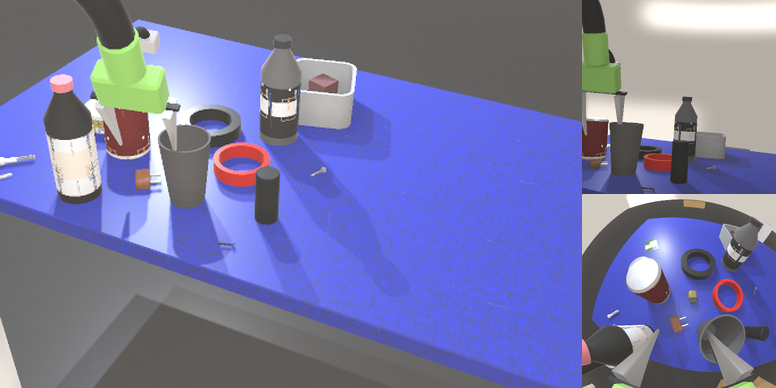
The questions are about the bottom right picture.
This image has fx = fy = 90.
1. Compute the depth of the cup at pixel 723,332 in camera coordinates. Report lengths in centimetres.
15.7
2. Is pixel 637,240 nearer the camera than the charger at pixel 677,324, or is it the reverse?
charger at pixel 677,324
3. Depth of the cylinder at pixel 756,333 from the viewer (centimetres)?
12.4
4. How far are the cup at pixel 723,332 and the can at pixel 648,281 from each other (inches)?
7.3
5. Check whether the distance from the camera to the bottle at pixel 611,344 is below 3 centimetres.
no
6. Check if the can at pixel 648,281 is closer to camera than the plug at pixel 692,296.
yes
